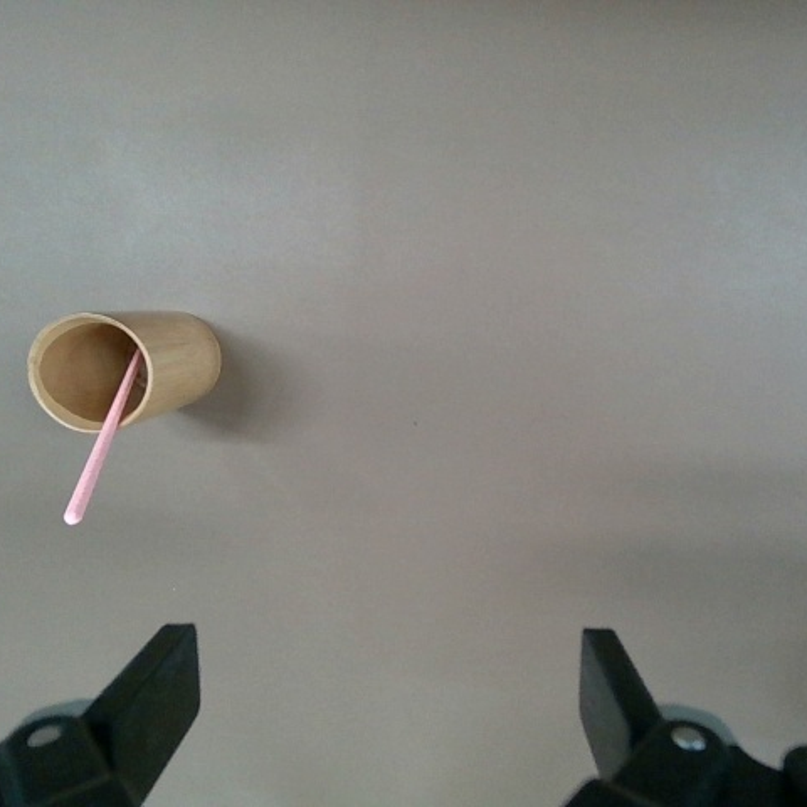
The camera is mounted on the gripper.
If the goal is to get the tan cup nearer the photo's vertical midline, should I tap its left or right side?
left
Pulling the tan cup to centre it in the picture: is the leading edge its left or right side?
right
